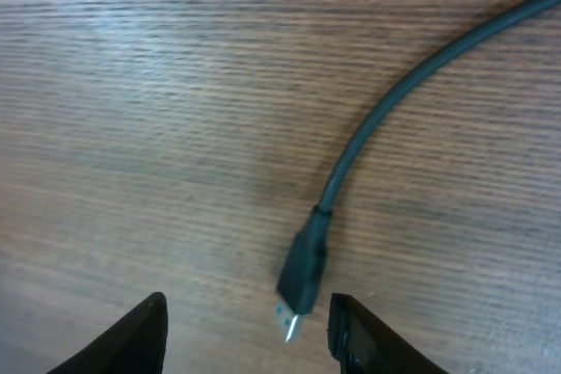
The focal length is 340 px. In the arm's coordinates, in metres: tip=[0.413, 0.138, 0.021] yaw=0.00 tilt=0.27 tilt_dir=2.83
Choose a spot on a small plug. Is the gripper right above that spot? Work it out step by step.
Small plug: pixel (299, 282)
Spot straight below the gripper: (274, 253)
Gap right in the picture ≈ 0.010 m
Gap up in the picture ≈ -0.008 m
Picture right, in the arm's axes = (cos(yaw), sin(yaw)) = (cos(0.00), sin(0.00)) = (1.000, 0.000)
Picture up, in the arm's axes = (-sin(yaw), cos(yaw)) = (0.000, 1.000)
Move = gap right · picture right + gap up · picture up = 0.010 · (1.000, 0.000) + (-0.008) · (0.000, 1.000) = (0.010, -0.008) m
Target = tip + move = (0.413, 0.138) + (0.010, -0.008) = (0.423, 0.130) m
Distance to move = √(0.010² + (-0.008)²) = 0.013 m
Lined up (within 0.02 m)? 0.013 < 0.02, so yes
